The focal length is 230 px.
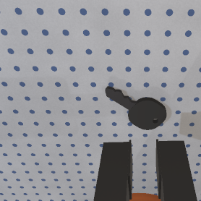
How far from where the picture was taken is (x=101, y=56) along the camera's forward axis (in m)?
0.130

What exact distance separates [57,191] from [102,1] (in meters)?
0.171

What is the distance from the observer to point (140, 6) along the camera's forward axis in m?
0.110

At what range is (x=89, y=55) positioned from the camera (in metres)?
0.130

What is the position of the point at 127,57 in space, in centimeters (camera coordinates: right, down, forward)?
(1.5, -2.4, 12.7)

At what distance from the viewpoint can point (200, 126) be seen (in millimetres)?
150

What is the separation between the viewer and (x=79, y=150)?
0.179 m

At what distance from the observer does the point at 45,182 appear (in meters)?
0.210

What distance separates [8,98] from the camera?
158 millimetres

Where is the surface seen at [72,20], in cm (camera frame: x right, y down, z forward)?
(-1.4, -4.1, 12.0)

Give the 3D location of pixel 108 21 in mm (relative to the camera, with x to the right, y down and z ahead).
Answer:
(5, -41, 117)

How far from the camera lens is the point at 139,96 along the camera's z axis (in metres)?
0.142

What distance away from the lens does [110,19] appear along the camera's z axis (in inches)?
4.58
